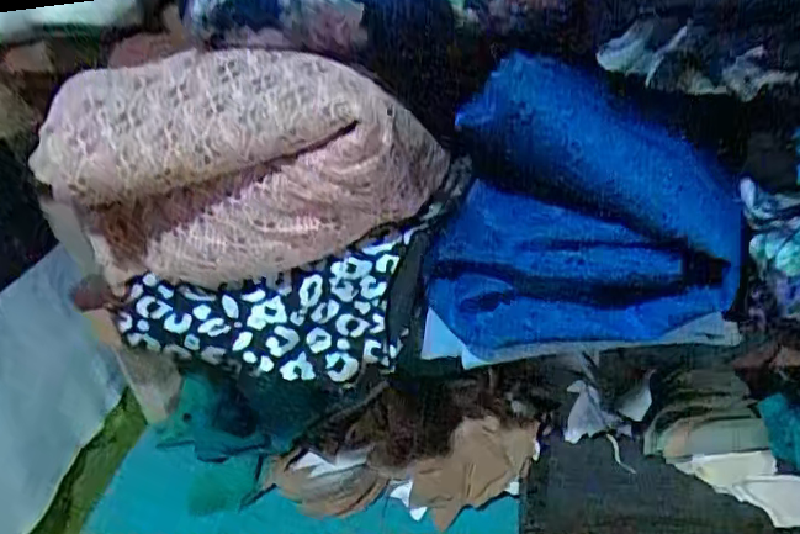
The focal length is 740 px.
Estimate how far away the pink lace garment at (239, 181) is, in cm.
62.5
